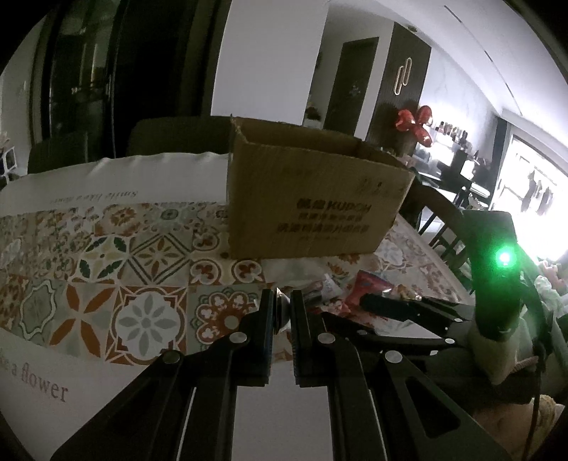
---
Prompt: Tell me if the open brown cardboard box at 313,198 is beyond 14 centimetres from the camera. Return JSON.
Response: {"estimate": true}

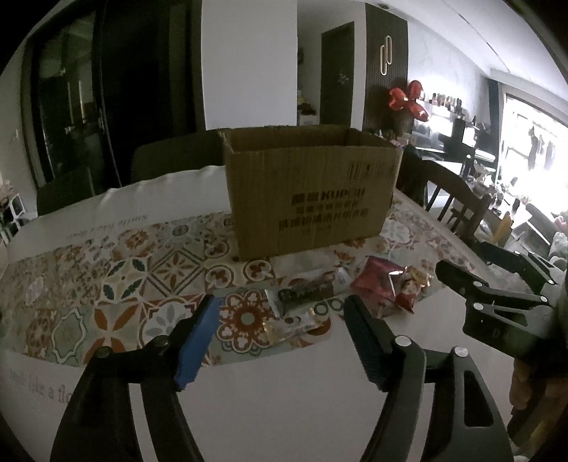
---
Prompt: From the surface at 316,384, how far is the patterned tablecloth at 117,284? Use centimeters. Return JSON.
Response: {"estimate_cm": 29.7}

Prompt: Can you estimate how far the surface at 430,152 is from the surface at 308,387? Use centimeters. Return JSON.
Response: {"estimate_cm": 345.5}

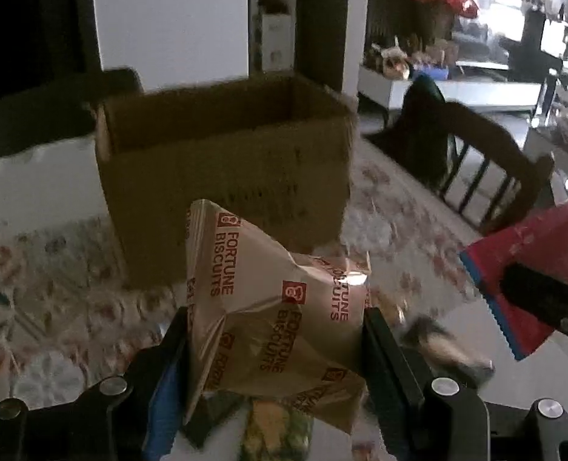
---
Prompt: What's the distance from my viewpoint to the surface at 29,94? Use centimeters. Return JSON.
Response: {"estimate_cm": 59.3}

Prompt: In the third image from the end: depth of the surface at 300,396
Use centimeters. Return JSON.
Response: {"estimate_cm": 15.7}

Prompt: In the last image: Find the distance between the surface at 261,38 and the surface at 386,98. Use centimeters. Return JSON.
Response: {"estimate_cm": 169.2}

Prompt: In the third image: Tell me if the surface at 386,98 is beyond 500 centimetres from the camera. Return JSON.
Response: {"estimate": false}

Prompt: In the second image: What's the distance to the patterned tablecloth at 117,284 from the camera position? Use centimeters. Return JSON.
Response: {"estimate_cm": 25.3}

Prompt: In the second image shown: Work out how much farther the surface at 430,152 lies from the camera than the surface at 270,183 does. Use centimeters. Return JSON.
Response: {"estimate_cm": 221.8}

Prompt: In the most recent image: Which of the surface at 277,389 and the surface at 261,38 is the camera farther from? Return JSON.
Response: {"estimate": "surface at 261,38"}

